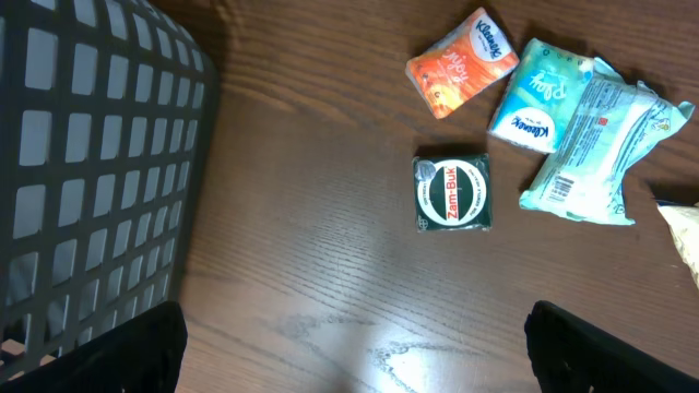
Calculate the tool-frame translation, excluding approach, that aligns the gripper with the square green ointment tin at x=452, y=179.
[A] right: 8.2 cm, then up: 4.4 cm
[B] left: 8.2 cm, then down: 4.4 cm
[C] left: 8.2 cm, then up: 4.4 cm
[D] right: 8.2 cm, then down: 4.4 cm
[D] right: 8.2 cm, then down: 4.4 cm
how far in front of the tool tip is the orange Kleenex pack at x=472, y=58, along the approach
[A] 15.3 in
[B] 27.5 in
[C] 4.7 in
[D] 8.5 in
[D] 8.5 in
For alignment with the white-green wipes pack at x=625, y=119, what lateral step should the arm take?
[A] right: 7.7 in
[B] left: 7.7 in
[A] right: 7.7 in
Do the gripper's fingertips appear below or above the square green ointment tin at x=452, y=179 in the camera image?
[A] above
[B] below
[B] below
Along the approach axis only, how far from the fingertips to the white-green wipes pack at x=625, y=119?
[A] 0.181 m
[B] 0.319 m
[A] 0.181 m
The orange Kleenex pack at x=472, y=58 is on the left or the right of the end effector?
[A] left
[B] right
[B] right
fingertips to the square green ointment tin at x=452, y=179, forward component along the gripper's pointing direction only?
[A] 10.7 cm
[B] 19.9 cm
[B] 19.9 cm
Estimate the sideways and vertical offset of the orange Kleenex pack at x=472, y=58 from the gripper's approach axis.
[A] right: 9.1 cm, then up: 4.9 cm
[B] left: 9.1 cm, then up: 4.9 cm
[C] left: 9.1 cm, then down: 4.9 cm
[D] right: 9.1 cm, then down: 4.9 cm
[A] right: 9.1 cm, then up: 4.9 cm
